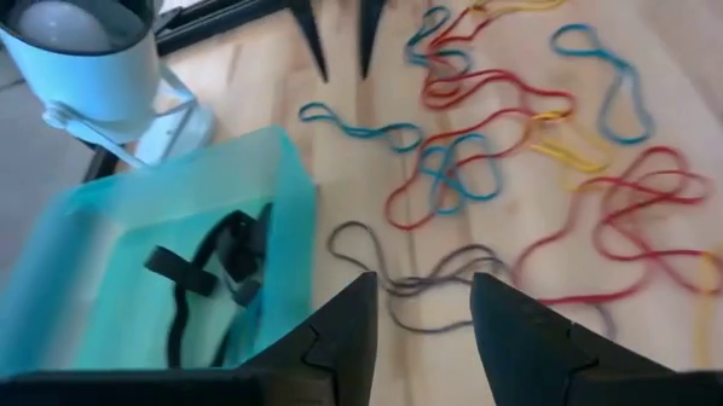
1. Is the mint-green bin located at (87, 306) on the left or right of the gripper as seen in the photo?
Left.
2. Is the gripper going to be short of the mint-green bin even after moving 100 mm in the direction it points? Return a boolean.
True
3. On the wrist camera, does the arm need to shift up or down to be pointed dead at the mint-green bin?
Down.
